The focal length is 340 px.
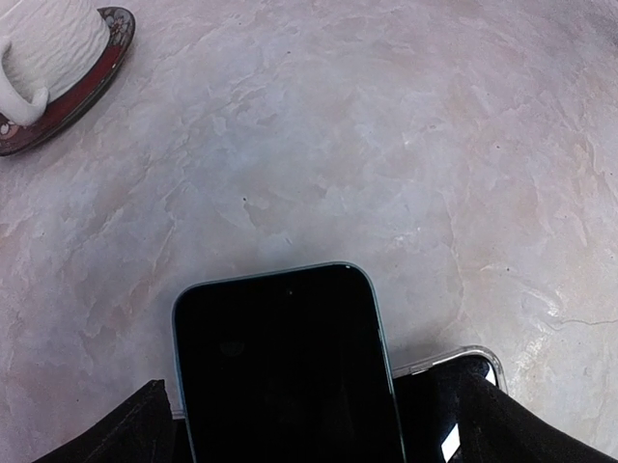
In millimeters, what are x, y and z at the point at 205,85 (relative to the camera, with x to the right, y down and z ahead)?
(-65, -92, 194)

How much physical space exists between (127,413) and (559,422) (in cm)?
17.8

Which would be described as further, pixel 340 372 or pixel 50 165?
pixel 50 165

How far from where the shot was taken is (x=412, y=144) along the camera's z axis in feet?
0.557

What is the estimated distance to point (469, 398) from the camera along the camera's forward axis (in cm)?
8.7

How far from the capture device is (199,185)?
0.550ft

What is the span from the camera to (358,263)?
0.149 m

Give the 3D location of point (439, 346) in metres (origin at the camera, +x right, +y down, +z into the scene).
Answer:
(0.056, 0.049, 0.134)

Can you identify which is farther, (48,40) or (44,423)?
(48,40)

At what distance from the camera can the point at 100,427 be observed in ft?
0.204

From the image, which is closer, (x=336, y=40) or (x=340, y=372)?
(x=340, y=372)

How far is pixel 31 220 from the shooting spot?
0.552 ft

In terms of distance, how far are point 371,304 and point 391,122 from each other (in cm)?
10.8

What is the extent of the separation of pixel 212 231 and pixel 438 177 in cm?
11.5

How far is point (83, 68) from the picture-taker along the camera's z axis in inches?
7.47

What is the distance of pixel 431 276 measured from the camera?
145mm

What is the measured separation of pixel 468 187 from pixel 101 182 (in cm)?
20.3
